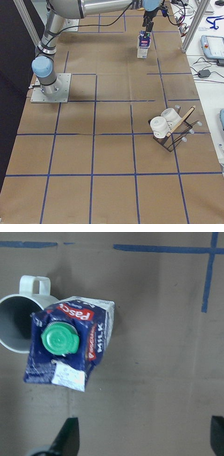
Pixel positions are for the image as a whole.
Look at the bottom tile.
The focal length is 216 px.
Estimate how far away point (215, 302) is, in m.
0.388
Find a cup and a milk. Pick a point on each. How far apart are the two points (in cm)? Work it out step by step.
Cup: at (12, 323), depth ~ 33.4 cm
Milk: at (68, 346), depth ~ 21.4 cm
Gap in the image plane ~ 12.6 cm
Depth gap = 33.4 - 21.4 = 12.0 cm
Distance = sqrt(gap in the image plane**2 + depth gap**2) = sqrt(12.6**2 + 12.0**2) = 17.4 cm
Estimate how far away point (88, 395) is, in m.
0.438
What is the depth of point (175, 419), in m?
0.455
